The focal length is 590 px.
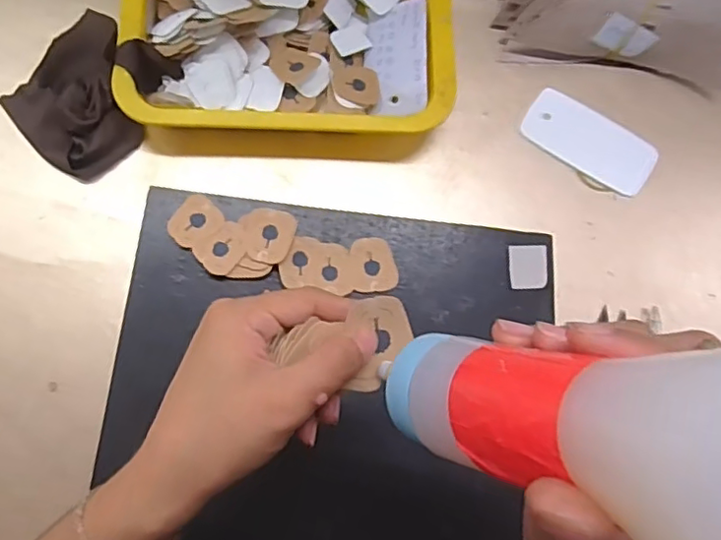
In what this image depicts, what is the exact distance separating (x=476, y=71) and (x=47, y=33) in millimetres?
350

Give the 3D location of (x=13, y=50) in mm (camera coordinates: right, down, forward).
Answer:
(-278, -176, 424)

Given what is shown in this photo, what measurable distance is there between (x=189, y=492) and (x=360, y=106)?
32.0 centimetres

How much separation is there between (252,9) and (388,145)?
0.495 feet

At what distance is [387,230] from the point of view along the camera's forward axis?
0.433 m

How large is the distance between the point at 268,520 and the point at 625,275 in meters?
0.316

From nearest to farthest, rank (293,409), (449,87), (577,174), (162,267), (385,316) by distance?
(293,409) → (385,316) → (162,267) → (449,87) → (577,174)

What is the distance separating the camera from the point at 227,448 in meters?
0.240

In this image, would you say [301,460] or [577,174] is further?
[577,174]

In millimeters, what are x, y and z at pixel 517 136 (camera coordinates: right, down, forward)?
(122, -109, 487)

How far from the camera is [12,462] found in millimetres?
384

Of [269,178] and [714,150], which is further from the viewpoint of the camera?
[714,150]

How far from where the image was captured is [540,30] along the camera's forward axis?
0.482 m

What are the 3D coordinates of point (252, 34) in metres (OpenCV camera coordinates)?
(-0.086, -0.185, 0.441)

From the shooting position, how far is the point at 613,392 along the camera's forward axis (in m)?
0.163

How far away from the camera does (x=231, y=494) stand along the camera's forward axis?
39.4 centimetres

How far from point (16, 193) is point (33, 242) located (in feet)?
0.141

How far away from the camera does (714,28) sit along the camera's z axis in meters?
0.472

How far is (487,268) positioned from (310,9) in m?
0.244

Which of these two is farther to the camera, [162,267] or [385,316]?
[162,267]

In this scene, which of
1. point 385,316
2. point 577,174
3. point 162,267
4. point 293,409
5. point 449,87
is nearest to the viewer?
point 293,409

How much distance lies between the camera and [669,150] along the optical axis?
1.641ft

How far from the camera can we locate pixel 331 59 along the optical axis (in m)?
0.458
